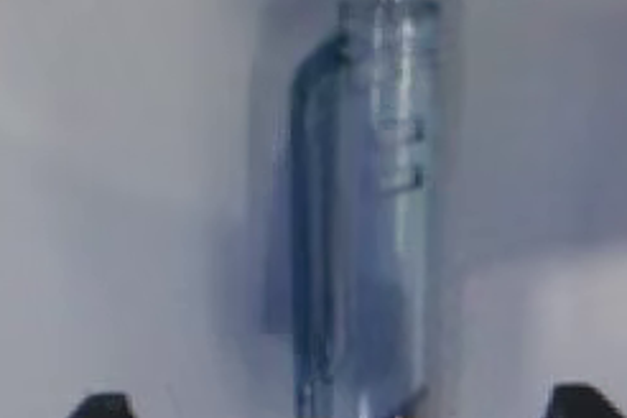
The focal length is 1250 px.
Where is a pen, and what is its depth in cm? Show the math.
Position in the image: (365, 103)
Opposite edges: (293, 312), (433, 314)
Apparent size = √((433 - 293)² + (314 - 312)²) = 140 px
Actual size ≈ 1.6 cm
Depth = focal length × actual size / apparent size = 1250 × 1.6 / 140 = 14.3 cm
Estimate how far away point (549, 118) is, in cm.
13.8
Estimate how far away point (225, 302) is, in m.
0.145
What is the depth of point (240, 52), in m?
0.138
